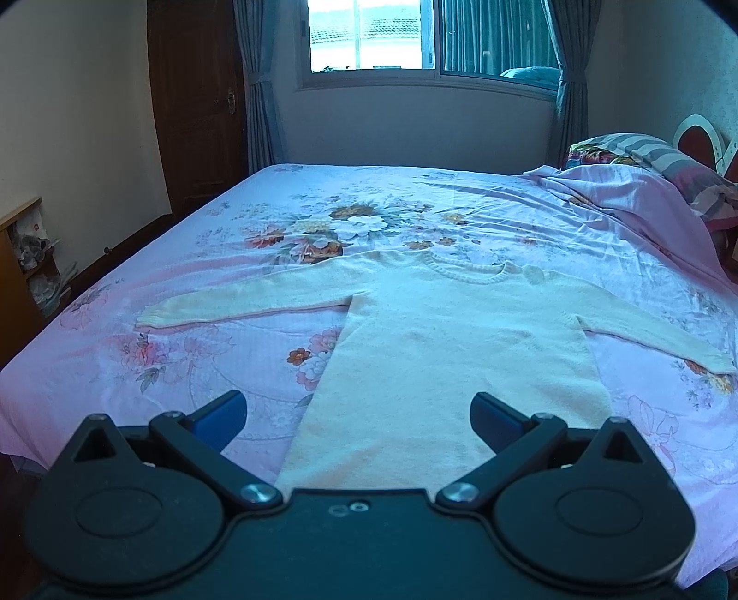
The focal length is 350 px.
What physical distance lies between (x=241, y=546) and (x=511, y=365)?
0.434 m

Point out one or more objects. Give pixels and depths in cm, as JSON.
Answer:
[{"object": "floral pink bedsheet", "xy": [221, 350], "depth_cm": 46.6}]

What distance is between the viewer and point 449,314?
1.663ft

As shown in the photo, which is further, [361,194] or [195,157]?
[195,157]

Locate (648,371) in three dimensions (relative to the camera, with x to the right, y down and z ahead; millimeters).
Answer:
(434, 88, 375)

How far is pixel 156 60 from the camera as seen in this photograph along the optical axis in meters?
1.738

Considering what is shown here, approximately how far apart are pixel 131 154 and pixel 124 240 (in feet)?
2.166

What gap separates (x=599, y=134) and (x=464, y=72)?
3.038 ft

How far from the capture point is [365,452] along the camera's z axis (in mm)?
324

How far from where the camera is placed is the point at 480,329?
1.563ft

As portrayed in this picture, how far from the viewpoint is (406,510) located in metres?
0.056

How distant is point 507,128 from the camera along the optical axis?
5.646ft

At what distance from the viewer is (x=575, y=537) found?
0.136ft

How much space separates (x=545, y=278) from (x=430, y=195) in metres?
0.536

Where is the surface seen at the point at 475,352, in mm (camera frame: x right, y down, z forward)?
(154, 53, 439)

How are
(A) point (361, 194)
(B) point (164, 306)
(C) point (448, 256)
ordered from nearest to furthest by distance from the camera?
(B) point (164, 306)
(C) point (448, 256)
(A) point (361, 194)

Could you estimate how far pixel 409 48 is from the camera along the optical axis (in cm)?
169.6

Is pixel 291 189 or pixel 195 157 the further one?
pixel 195 157
